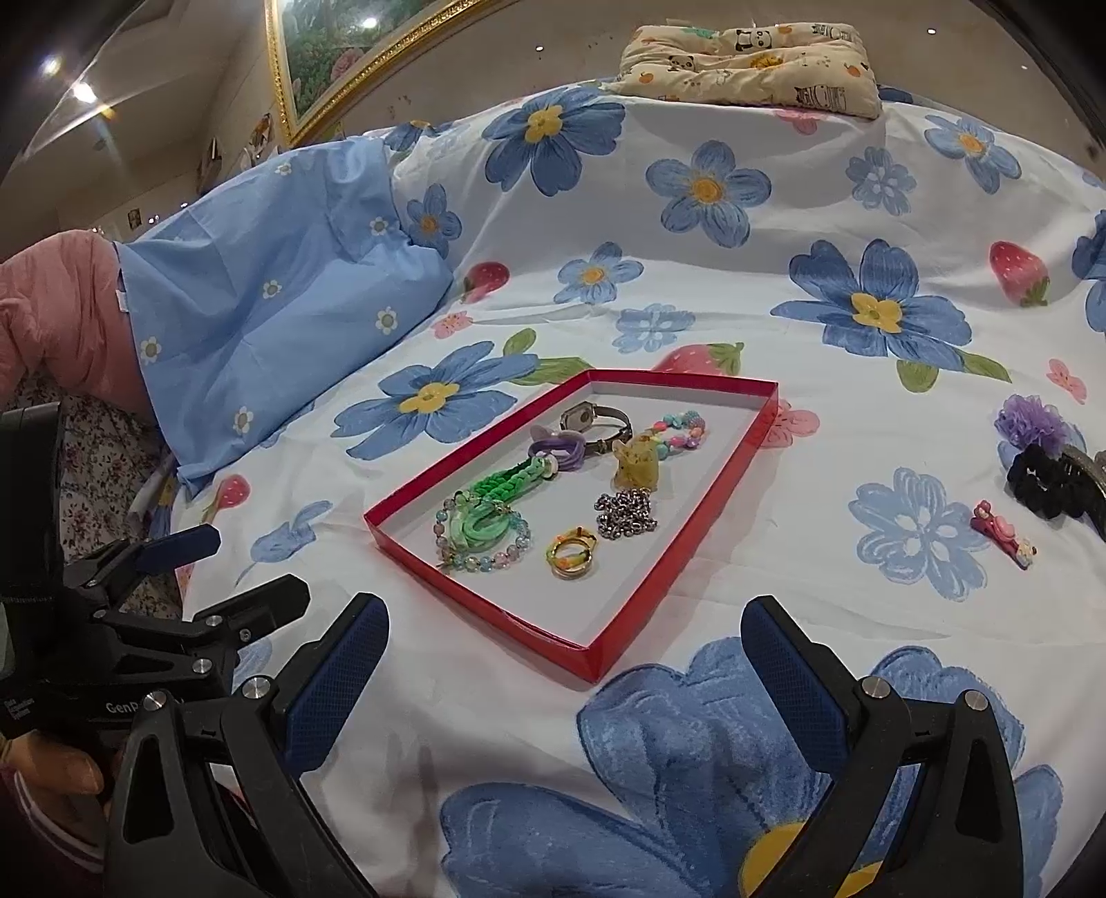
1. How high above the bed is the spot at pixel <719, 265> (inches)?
3.3
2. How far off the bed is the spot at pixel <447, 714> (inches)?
0.8
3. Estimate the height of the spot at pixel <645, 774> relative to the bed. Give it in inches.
0.7
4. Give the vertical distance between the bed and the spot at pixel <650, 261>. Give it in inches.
3.6
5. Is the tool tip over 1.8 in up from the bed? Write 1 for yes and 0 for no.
1
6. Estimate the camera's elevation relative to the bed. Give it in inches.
6.9
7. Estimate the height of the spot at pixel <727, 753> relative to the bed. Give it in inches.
0.9
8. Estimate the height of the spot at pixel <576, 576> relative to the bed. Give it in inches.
0.0
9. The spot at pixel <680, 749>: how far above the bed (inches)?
0.9
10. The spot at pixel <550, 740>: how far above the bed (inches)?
0.9
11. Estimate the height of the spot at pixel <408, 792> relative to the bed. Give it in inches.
0.0
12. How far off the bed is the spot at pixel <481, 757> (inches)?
0.6
